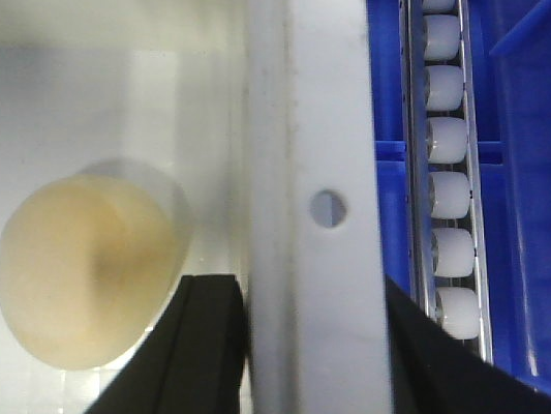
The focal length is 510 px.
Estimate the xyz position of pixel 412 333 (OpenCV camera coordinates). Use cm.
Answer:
(2.2, 2.1, 8.5)

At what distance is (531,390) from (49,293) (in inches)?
6.43

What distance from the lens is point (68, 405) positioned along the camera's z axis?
10.34 inches

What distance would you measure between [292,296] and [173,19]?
0.718 feet

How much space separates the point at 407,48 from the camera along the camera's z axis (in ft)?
1.052

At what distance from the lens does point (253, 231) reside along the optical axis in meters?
0.080

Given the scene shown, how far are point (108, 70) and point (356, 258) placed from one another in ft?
0.861

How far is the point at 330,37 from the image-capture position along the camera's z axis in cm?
7.5

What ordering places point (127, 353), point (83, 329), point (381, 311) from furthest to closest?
point (127, 353) > point (83, 329) > point (381, 311)

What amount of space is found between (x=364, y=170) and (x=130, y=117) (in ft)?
0.796

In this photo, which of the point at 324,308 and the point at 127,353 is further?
the point at 127,353

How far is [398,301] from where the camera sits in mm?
94

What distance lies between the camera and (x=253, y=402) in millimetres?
78

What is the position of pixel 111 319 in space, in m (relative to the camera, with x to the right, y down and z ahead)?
(-0.060, 0.041, 0.193)

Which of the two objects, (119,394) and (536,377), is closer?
(119,394)

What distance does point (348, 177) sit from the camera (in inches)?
2.81

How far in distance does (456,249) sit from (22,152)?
0.252m

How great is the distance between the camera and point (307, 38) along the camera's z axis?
0.075m

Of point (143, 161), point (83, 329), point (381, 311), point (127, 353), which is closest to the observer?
point (381, 311)

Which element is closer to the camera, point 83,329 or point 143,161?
point 83,329

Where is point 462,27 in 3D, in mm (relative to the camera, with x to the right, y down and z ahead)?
(123, -118, 329)

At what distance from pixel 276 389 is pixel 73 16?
0.798ft

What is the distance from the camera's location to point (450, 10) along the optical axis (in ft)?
1.088
